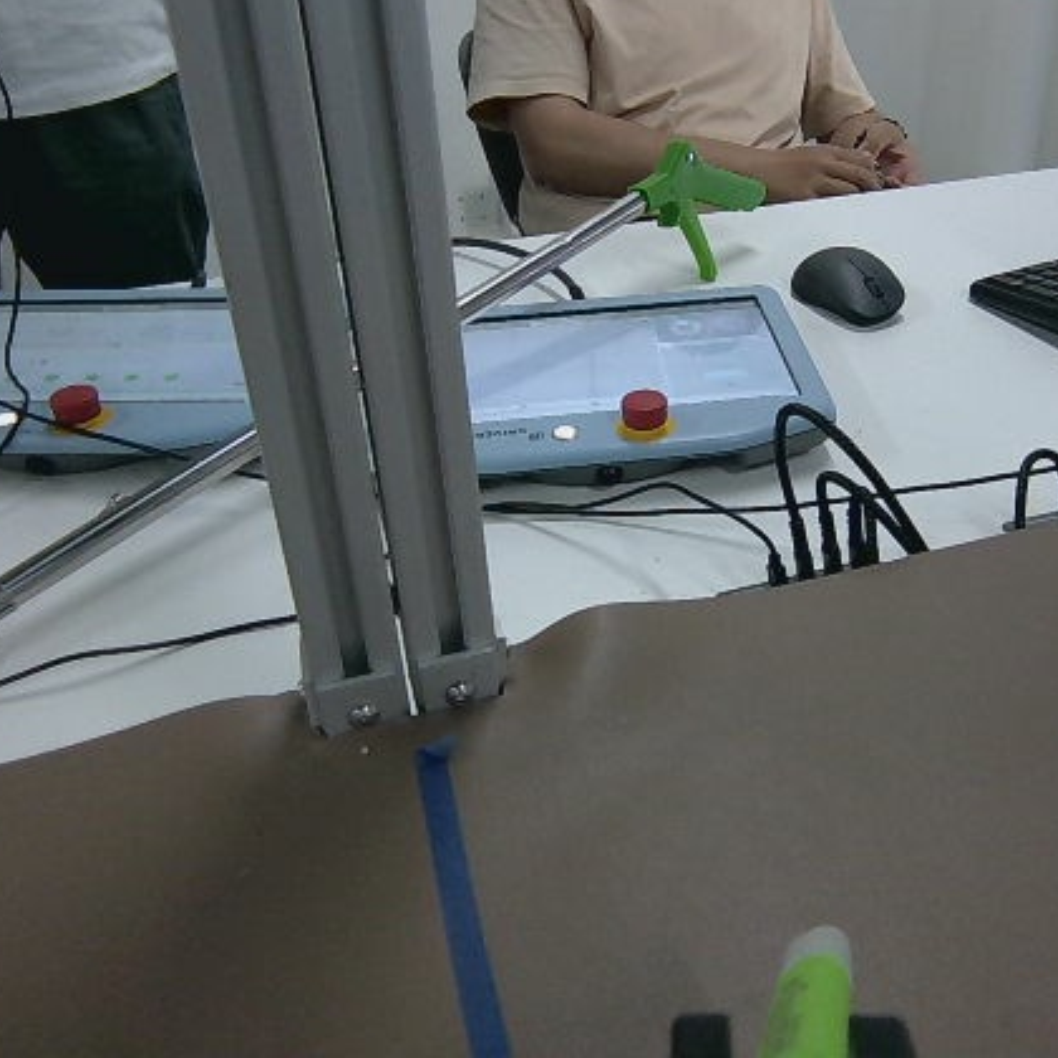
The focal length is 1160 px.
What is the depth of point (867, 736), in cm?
40.3
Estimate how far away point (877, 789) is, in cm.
38.3
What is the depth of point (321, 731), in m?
0.398
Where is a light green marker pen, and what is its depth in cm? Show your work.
Location: (797, 1021)
Endpoints: (776, 990), (849, 995)
Size in the image = sqrt((849 - 776)^2 + (995 - 990)^2) = 73 px
Physical size: about 1.3 cm
Distance = focal length * physical size / size in the image = 1160 * 1.3 / 73 = 20.7 cm
